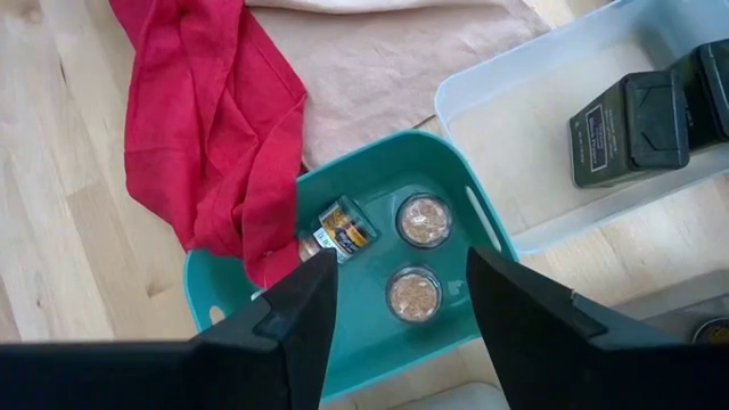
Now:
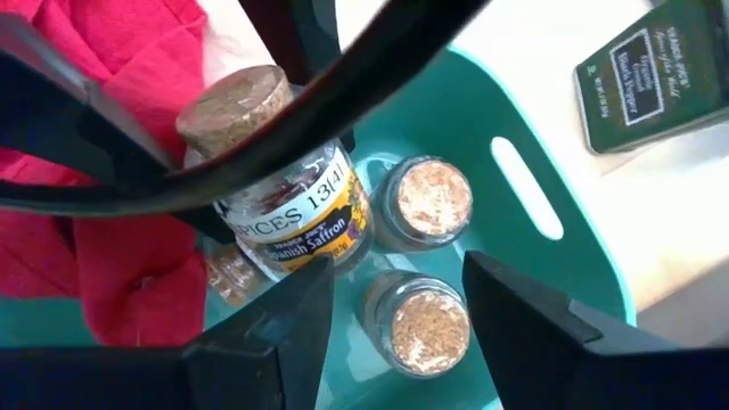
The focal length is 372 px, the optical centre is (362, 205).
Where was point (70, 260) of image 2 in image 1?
[238, 240]
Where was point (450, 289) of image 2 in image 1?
[430, 274]
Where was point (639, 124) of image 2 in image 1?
[597, 173]
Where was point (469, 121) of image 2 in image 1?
[453, 173]
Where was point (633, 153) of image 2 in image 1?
[614, 188]
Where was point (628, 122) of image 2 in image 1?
[592, 169]
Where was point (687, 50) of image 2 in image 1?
[616, 128]
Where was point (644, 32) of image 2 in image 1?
[600, 106]
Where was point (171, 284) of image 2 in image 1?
[281, 256]
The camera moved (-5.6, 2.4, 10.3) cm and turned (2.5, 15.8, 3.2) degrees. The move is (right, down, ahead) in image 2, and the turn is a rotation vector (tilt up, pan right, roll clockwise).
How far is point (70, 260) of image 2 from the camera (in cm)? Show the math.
Same point in image 1: (238, 240)
Lens distortion: small
Without the rotation = (238, 240) rotated by (-2.5, -15.8, -3.2) degrees = (111, 274)
Disparity in x = 111 − 70 = 41 px
Pixels from centre = 111 − 362 = -251 px
Depth = (focal length × move right − pixels from centre × move ahead) / disparity = (372 × (-5.6) − (-251) × 10.3) / 41 = (-2083.2 − (-2585.3)) / 41 = 502.1 / 41 = 12.2 cm
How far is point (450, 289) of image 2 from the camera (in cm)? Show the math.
Same point in image 1: (430, 274)
Lens distortion: small
Without the rotation = (430, 274) rotated by (-2.5, -15.8, -3.2) degrees = (331, 289)
Disparity in x = 331 − 450 = -119 px
Pixels from centre = 331 − 362 = -31 px
Depth = (focal length × move right − pixels from centre × move ahead) / disparity = (372 × (-5.6) − (-31) × 10.3) / (-119) = (-2083.2 − (-319.3)) / (-119) = -1763.9 / (-119) = 14.8 cm
